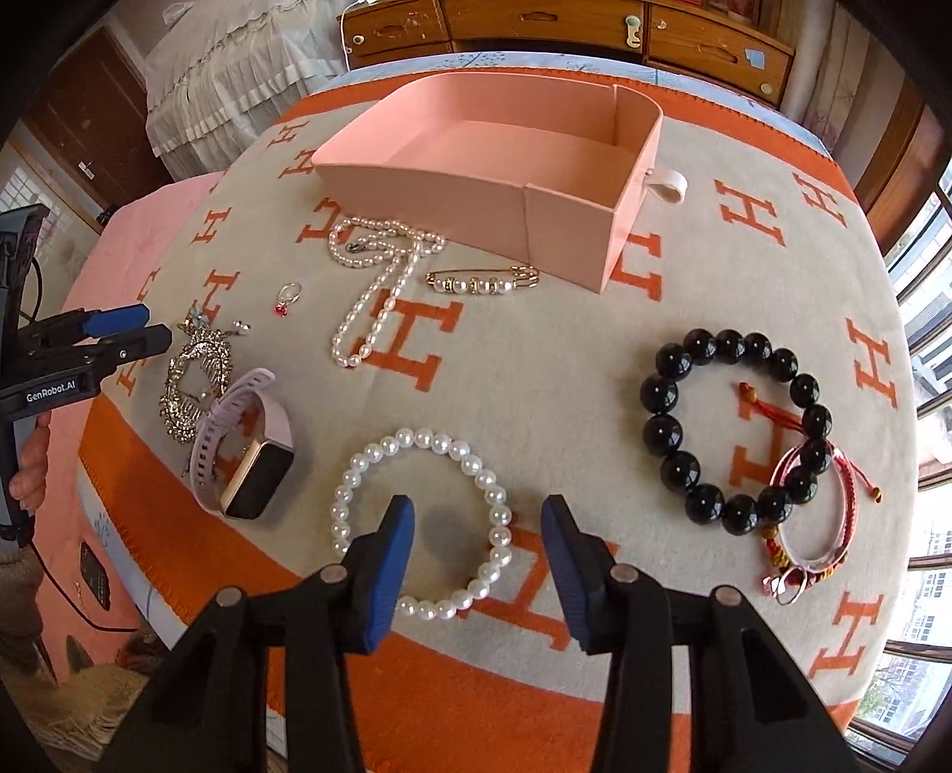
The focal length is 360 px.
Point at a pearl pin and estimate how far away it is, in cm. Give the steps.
Pixel: (482, 280)
Endpoints: (428, 284), (538, 278)
Apparent size = sqrt((538 - 428)^2 + (284 - 278)^2) = 110 px
True size ≈ 5.1 cm
Distance = focal length * true size / apparent size = 360 * 5.1 / 110 = 16.7 cm
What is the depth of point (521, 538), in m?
0.13
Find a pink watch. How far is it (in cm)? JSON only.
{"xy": [250, 458], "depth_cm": 12.9}
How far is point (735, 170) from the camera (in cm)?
16.5
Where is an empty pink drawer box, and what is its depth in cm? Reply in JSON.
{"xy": [511, 173], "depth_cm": 18.3}
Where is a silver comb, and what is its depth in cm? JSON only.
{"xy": [197, 374], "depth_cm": 18.2}
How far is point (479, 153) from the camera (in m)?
0.19
